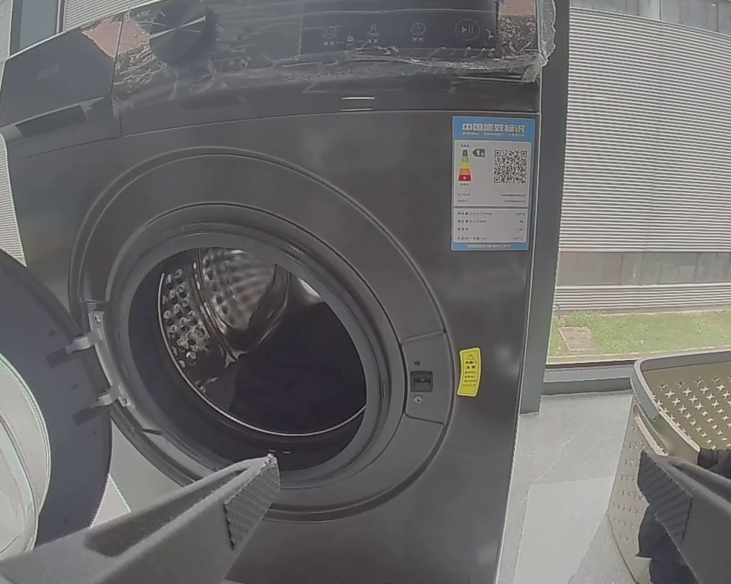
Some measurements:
pixel <636, 379> depth estimate	50 centimeters
pixel <570, 280> distance to camera	93 centimeters
pixel <597, 407> depth (from camera)	93 centimeters
depth of pixel <390, 289>	35 centimeters
pixel <152, 68> depth value	30 centimeters
distance from camera to pixel <407, 329>	36 centimeters
